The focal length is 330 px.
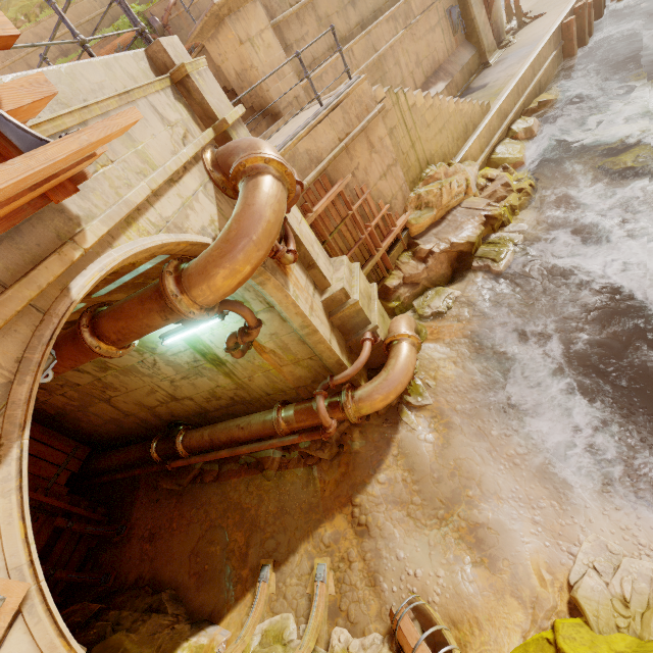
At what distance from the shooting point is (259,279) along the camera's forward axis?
4.48m

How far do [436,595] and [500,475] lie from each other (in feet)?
6.28

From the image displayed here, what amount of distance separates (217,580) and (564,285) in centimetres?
923

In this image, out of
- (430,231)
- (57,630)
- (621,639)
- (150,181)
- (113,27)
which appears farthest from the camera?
(113,27)

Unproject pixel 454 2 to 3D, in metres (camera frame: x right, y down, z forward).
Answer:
(5.09, -12.88, 12.98)

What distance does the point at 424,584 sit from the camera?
440cm

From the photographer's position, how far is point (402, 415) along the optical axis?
6.29 m

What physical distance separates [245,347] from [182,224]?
247 centimetres

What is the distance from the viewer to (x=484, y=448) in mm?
5438

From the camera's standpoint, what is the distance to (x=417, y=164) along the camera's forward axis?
8.71 m

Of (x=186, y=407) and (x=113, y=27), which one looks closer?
(x=186, y=407)

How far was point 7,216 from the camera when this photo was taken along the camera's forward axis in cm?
181

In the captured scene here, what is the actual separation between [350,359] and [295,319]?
5.39ft

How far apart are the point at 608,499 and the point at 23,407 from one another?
20.8ft

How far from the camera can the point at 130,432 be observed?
337 inches

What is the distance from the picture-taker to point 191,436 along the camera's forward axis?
7.37m

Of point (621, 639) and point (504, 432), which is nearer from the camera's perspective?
point (621, 639)

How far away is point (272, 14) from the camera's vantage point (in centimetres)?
839

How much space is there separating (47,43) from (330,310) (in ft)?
15.0

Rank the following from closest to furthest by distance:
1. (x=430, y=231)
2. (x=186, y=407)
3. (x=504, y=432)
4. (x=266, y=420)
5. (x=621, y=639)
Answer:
(x=621, y=639) < (x=504, y=432) < (x=266, y=420) < (x=186, y=407) < (x=430, y=231)

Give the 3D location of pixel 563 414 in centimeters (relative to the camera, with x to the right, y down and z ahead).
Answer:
(402, 150, 553)

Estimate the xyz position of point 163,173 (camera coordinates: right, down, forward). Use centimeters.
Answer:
(-157, -147, 315)
